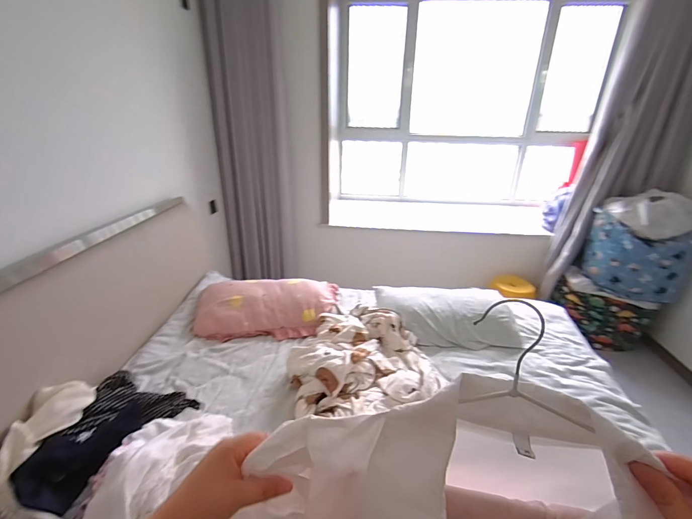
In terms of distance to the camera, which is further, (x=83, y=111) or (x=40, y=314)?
(x=83, y=111)

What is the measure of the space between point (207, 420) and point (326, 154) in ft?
6.533

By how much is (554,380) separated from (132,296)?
69.10 inches

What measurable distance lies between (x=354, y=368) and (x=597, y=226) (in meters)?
2.057

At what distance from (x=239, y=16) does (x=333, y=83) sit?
2.374 feet

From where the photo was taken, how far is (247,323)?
1.660m

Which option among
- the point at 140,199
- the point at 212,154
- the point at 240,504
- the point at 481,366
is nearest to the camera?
the point at 240,504

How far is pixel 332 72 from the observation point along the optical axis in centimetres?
255.8

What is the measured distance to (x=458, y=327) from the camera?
65.37 inches

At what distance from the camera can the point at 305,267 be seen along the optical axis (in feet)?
9.408

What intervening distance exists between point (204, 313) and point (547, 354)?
1.595 meters

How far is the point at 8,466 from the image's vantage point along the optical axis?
901 millimetres

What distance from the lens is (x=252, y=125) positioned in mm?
2407

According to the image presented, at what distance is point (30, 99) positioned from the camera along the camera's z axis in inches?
42.33

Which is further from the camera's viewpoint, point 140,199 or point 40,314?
point 140,199

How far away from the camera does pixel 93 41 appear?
1.305 meters

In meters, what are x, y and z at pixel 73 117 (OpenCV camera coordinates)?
(-0.987, -0.513, 1.279)

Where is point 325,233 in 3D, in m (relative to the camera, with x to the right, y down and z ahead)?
(-0.162, -0.210, 2.800)

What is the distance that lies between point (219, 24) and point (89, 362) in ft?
6.724

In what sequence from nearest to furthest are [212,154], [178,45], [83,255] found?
[83,255]
[178,45]
[212,154]

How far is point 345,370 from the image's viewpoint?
126.6 cm

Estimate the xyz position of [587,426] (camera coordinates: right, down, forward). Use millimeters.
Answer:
(186, 129, 272)

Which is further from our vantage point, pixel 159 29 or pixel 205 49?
pixel 205 49
